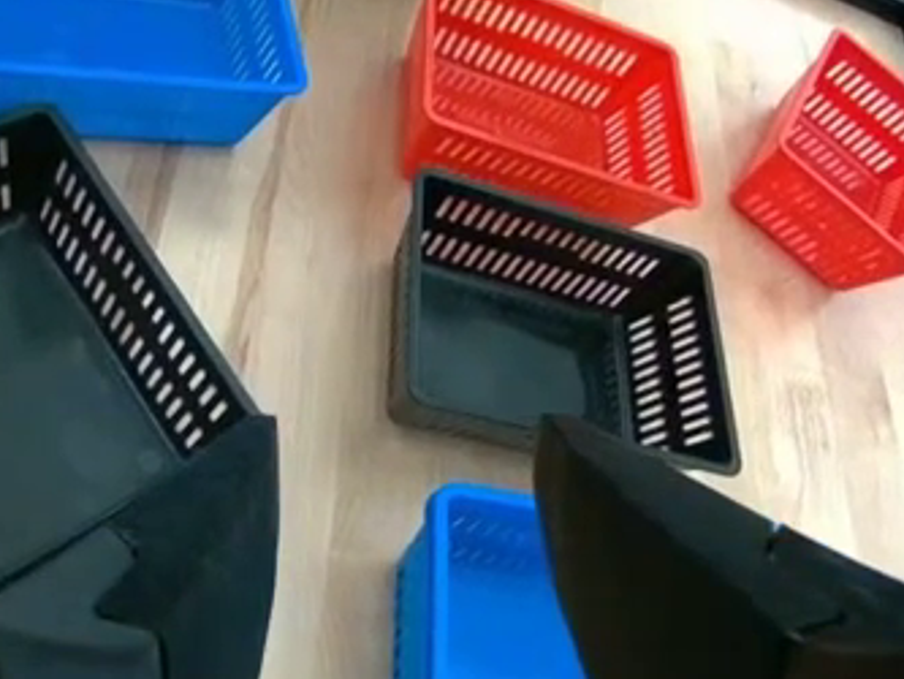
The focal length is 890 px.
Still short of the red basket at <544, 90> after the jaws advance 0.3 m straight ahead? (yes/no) yes
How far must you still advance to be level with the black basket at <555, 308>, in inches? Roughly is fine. about 12 in
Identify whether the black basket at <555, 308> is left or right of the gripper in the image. right
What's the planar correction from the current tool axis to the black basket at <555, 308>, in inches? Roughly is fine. right 4 in, down 4 in
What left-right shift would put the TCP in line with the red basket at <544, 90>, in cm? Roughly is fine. right 11 cm
